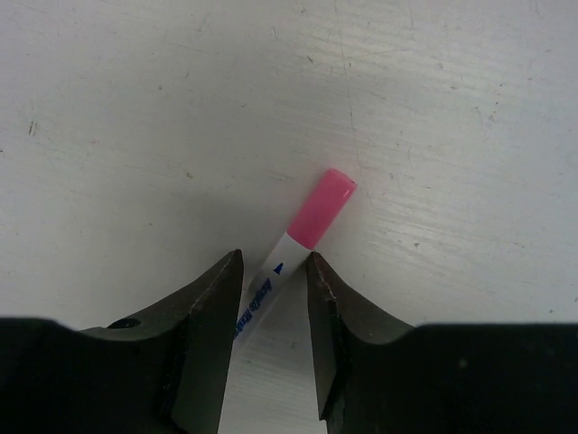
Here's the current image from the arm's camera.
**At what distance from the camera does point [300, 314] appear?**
The depth is 15.6 centimetres.

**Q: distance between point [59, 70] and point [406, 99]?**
Best guess: 13.0 centimetres.

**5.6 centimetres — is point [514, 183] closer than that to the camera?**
No

